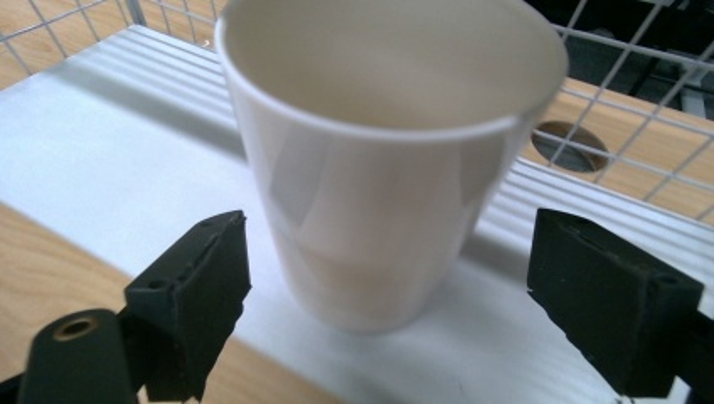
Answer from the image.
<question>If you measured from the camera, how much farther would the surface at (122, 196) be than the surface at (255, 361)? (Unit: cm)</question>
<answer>About 2.9 centimetres.</answer>
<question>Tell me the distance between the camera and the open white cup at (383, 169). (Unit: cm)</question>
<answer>I'd say 6.5 centimetres.</answer>
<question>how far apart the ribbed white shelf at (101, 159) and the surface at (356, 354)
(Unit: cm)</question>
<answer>~16.2 centimetres</answer>
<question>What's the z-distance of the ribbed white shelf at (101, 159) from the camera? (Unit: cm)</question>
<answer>It's roughly 18.9 centimetres from the lens.</answer>
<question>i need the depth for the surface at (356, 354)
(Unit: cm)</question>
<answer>Around 13.8 centimetres.</answer>
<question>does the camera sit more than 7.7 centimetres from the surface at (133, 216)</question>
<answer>yes</answer>
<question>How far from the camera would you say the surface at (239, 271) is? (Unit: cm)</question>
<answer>Maybe 8.5 centimetres.</answer>
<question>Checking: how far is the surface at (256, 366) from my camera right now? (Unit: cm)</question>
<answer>I'd estimate 14.5 centimetres.</answer>
